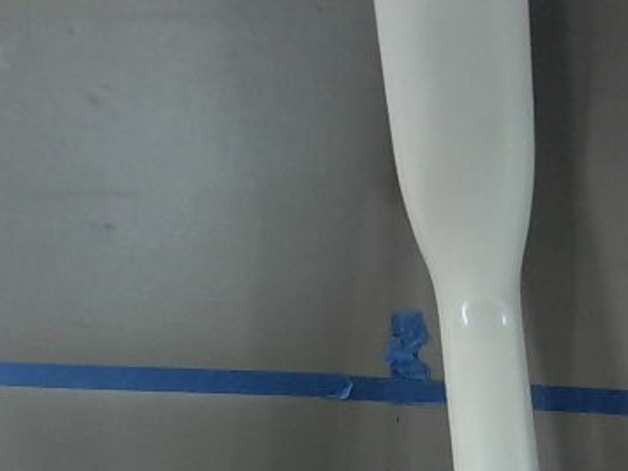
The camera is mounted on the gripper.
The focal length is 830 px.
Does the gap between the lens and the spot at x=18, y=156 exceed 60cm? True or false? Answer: False
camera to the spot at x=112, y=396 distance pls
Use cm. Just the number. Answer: 33.5
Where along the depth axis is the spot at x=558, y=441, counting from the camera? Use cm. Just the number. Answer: 31.1
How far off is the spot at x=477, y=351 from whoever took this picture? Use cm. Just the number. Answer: 24.3
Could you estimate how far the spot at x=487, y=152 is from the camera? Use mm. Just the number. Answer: 230
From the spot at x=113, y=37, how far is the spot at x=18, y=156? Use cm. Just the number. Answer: 5.8
